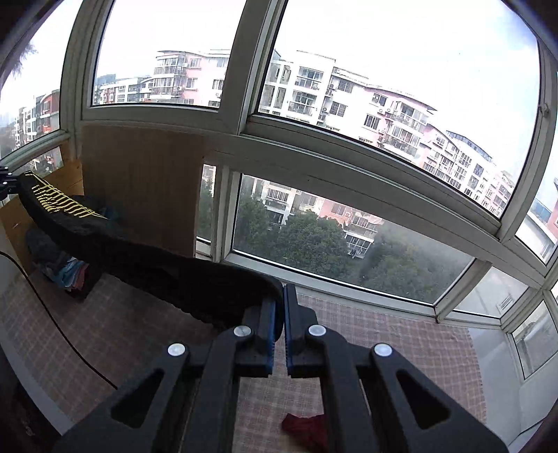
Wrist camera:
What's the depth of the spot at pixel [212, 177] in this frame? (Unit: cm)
Roughly 56.7 cm.
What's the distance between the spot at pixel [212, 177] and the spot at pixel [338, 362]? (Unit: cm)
Roughly 58.0 cm.
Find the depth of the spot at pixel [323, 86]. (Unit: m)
Roughly 0.414 m.
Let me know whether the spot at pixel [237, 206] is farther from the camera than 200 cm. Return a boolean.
False
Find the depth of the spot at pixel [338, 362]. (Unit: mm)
Roughly 60 mm.
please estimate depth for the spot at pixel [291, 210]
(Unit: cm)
Roughly 60.9 cm.
